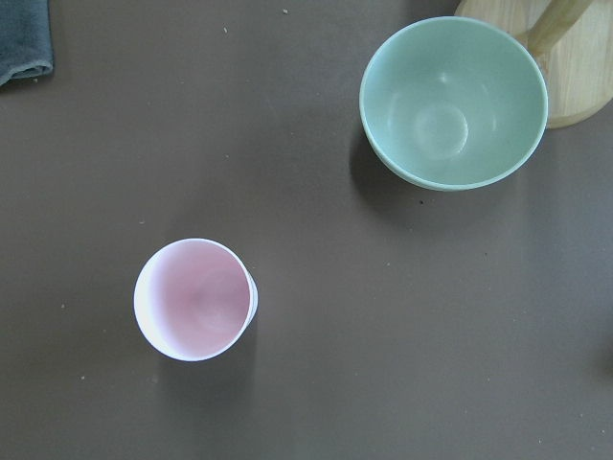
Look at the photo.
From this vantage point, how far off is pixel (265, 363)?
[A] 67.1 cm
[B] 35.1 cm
B
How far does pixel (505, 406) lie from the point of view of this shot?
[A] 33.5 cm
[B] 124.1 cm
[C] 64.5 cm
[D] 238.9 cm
A
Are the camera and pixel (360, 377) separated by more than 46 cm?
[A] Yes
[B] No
B
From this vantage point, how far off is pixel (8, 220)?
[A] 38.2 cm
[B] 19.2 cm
A
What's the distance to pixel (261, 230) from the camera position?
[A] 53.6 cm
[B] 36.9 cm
B
